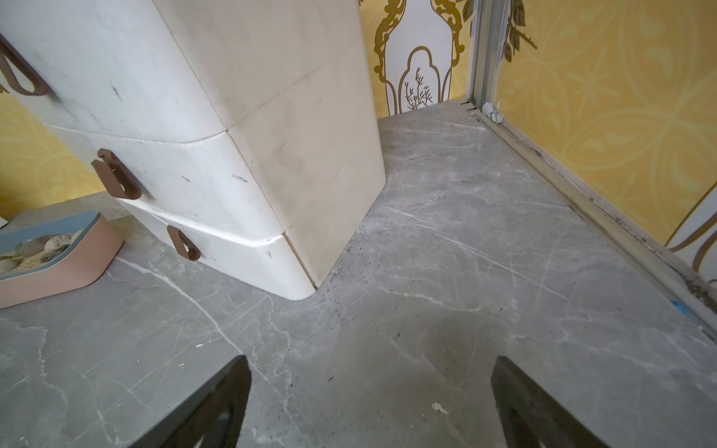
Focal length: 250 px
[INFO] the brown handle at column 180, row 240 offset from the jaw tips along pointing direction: 14.8 centimetres.
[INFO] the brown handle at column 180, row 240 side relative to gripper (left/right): Left.
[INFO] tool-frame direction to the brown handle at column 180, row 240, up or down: Down.
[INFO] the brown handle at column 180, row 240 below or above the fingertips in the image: Above.
